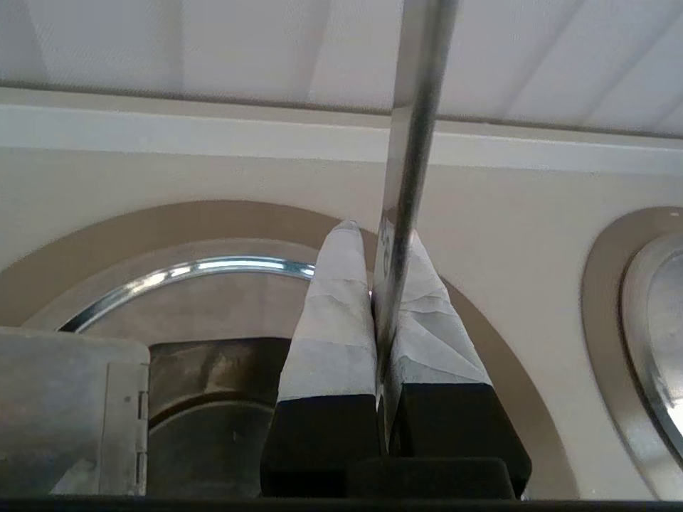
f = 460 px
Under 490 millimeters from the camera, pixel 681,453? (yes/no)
Yes.
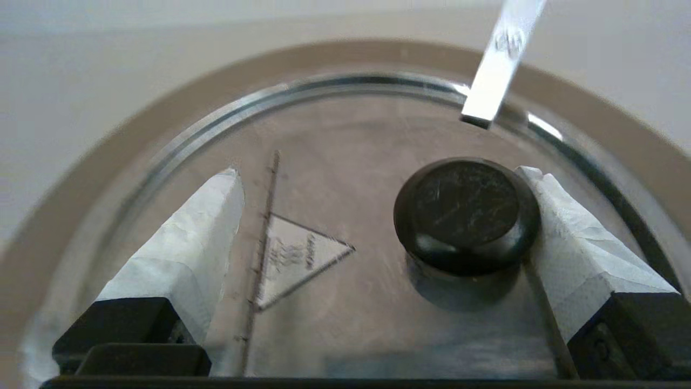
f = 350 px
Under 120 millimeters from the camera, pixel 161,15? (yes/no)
No.
